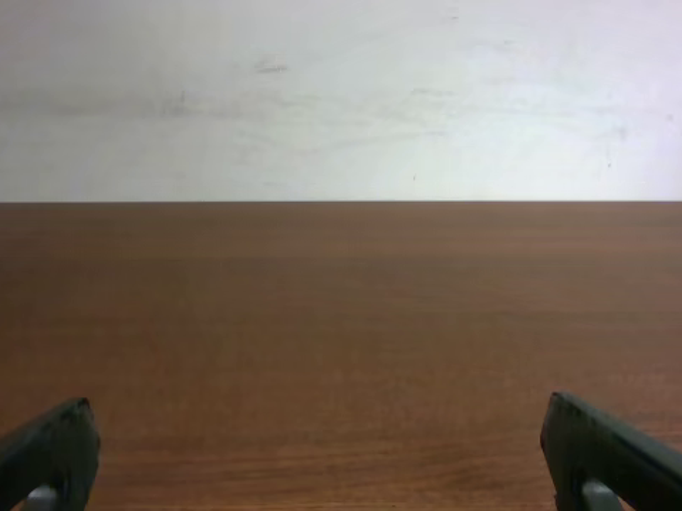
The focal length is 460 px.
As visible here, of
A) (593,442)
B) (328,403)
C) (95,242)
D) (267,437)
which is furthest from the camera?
(95,242)

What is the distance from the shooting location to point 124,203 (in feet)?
2.025

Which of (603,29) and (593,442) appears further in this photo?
(603,29)

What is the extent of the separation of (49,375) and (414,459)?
0.273 m

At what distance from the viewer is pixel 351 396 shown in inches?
12.95

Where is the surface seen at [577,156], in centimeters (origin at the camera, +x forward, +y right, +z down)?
(62.4, 31.5, -13.2)

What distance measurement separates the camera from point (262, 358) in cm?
36.2

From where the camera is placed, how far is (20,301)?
0.417 m

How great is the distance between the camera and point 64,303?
41.7cm

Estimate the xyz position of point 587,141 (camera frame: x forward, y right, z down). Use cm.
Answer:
(61.5, 32.3, -15.0)

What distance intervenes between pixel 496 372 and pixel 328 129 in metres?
0.367

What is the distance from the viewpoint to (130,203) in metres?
0.618

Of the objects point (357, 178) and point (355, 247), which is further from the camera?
point (357, 178)

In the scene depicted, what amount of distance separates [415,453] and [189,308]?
236 mm

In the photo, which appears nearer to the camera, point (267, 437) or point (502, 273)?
point (267, 437)

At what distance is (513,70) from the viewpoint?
566 mm

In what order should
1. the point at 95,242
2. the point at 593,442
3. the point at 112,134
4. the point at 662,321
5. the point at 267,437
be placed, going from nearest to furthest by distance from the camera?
the point at 593,442, the point at 267,437, the point at 662,321, the point at 95,242, the point at 112,134

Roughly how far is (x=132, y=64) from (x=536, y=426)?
0.557 meters

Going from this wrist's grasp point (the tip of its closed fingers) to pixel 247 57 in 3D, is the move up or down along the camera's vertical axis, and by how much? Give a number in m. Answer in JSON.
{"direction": "up", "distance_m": 0.268}

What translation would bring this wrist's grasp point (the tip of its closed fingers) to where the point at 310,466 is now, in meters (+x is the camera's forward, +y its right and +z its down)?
(0.184, -0.015, 0.095)

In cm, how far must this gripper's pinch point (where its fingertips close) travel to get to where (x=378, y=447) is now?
21.8

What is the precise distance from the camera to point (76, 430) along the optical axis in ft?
0.281

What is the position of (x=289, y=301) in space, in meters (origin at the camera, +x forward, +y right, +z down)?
(0.428, -0.049, 0.043)

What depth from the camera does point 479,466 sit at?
0.283 meters

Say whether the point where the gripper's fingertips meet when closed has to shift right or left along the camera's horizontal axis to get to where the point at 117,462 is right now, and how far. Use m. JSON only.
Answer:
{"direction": "left", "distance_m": 0.133}

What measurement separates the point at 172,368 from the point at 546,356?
0.293 meters

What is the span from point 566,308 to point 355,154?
31.4cm
